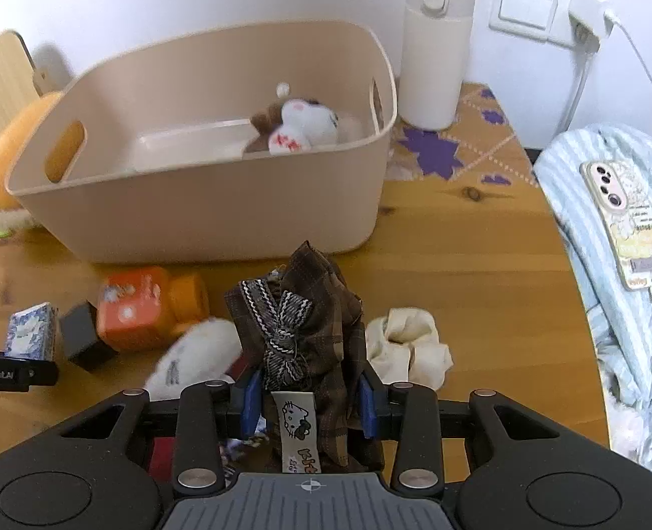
Input: Tell me if the white flask seen at column 435, row 42 is farther away than the grey bow seen at column 282, row 340. Return a boolean.
Output: True
Input: How far off is the cream scrunchie seen at column 408, row 345 from the beige container seen at column 213, row 202 (inches)?
Output: 5.9
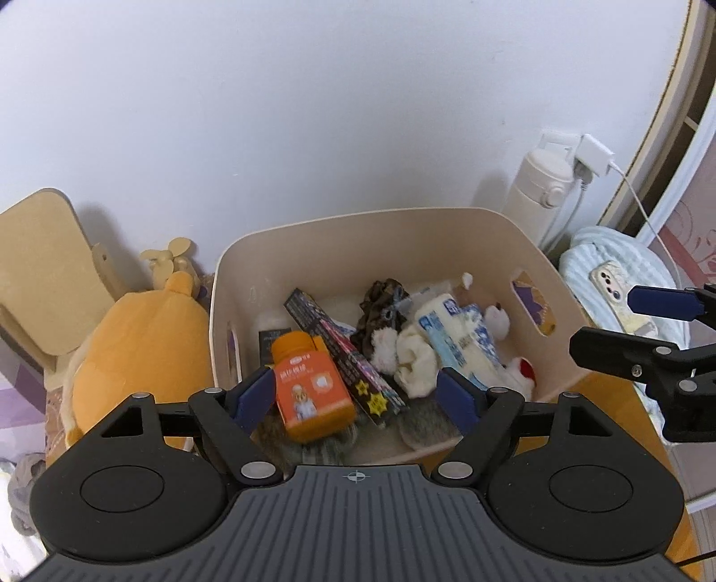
Input: Tell me if pixel column 455, row 541 is farther away than pixel column 469, row 399. Return a boolean.
Output: False
Input: How far off is pixel column 459, row 391 from pixel column 455, row 541 (inches)?
Output: 3.1
